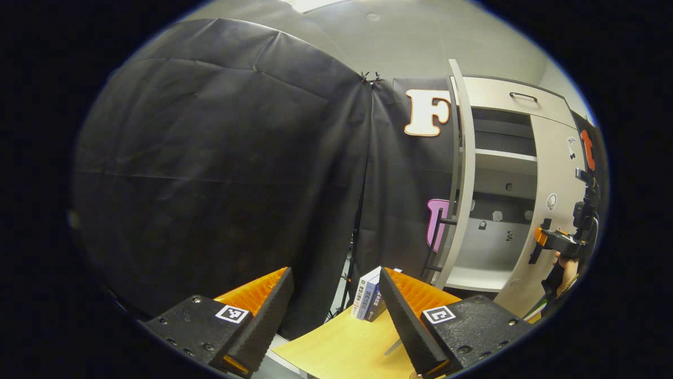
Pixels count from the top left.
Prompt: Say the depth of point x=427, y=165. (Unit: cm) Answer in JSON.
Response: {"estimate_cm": 70}

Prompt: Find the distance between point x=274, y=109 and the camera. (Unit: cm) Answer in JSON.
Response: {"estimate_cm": 43}

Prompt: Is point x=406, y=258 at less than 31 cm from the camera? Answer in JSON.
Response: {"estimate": false}

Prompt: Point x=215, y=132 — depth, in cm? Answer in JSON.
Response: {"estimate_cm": 32}

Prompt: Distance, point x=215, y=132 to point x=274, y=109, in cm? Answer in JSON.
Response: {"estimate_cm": 19}

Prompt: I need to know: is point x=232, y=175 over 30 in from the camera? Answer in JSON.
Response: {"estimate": false}

